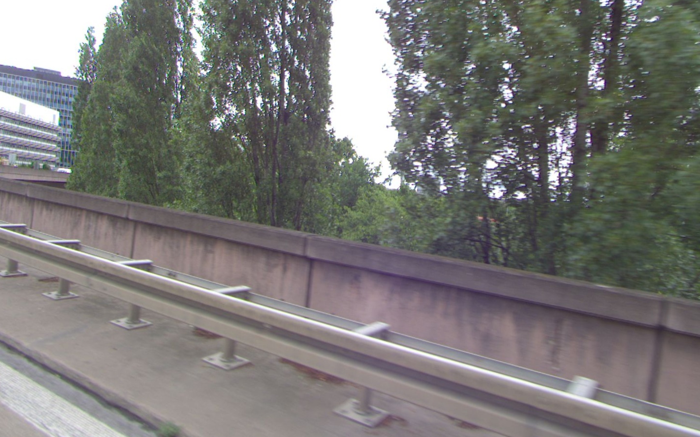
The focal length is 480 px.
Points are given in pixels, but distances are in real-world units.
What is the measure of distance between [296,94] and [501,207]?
320 inches

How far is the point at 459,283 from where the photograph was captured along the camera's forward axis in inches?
152

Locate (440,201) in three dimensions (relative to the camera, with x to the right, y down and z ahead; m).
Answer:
(1.47, -0.26, 7.81)

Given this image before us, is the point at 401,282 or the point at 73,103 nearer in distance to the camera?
the point at 401,282

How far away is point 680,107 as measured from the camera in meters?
3.80

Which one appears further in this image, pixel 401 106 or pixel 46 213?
pixel 46 213

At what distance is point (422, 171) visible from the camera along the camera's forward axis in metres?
7.50

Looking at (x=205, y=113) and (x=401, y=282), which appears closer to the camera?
(x=401, y=282)

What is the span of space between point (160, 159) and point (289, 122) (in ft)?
38.0

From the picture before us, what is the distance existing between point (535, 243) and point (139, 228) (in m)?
5.51

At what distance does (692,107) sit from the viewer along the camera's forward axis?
3562mm

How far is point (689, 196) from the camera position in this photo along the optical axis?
348 centimetres

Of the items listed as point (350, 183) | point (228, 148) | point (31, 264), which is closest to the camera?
point (31, 264)

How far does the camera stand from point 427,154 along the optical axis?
7261 mm

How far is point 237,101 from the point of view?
1303cm

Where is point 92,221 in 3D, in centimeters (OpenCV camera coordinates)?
(-368, 4, 711)

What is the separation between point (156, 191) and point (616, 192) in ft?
79.1

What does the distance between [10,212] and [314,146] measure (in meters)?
8.03

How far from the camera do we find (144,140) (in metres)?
23.3

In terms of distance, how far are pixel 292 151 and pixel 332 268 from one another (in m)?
9.76

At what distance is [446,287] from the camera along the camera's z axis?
156 inches

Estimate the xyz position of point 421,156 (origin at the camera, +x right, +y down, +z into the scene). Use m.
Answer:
(1.08, -0.90, 7.17)

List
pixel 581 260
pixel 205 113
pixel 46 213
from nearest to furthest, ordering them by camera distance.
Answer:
pixel 581 260 → pixel 46 213 → pixel 205 113
